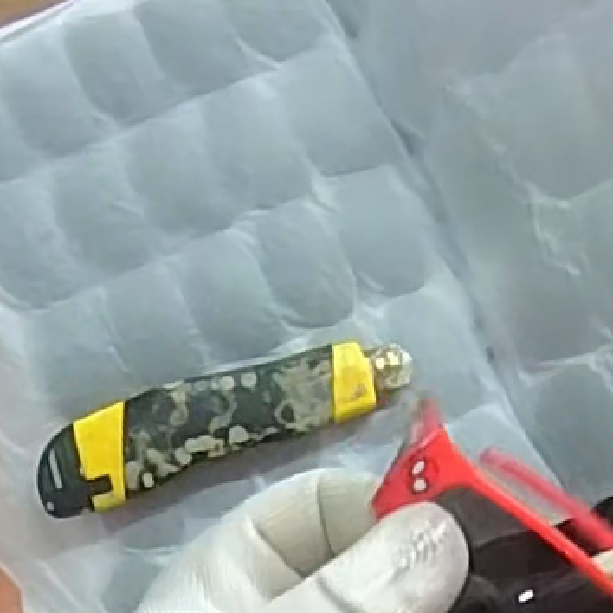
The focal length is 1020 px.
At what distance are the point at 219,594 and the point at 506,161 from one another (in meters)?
0.249

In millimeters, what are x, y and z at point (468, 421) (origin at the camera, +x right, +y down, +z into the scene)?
(69, 50, 439)

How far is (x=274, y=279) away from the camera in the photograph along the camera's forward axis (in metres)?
0.446

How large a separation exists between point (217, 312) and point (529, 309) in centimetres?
13.1

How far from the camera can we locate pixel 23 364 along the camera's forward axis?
42.6 cm

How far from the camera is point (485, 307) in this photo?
0.460 metres

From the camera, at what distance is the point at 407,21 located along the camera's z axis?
17.51 inches

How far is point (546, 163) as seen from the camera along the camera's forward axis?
0.422m

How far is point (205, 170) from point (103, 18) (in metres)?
0.077

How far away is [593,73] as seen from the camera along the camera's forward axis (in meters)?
0.411

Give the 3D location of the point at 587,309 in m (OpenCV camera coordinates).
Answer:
(0.113, 0.003, 0.426)

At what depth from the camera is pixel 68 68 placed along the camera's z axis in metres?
0.457

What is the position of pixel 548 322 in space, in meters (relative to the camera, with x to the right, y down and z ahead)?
(0.099, 0.008, 0.434)

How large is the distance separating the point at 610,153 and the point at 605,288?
5.2cm

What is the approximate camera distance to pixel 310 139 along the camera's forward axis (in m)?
0.462

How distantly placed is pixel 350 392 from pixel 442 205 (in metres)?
0.098

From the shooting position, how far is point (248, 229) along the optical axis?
45.1 centimetres

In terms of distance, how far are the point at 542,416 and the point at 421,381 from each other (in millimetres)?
54
